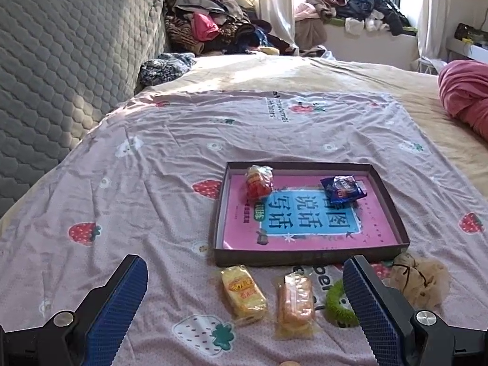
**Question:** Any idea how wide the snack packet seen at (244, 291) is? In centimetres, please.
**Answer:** 4.3 cm

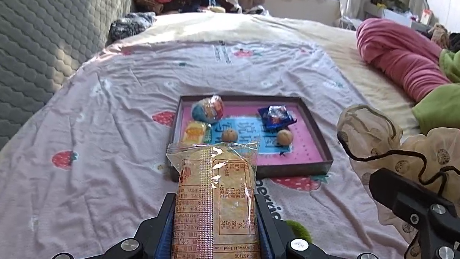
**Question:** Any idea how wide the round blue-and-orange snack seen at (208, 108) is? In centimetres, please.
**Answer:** 7.0 cm

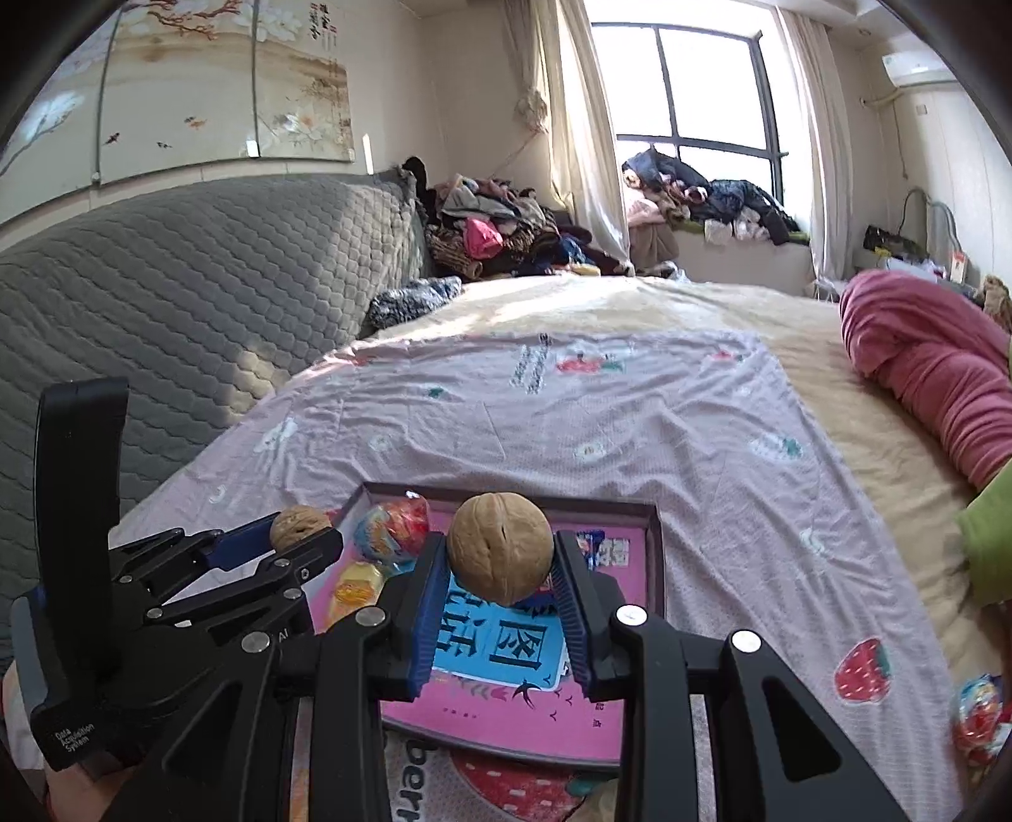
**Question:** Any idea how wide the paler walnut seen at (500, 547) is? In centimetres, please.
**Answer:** 3.1 cm

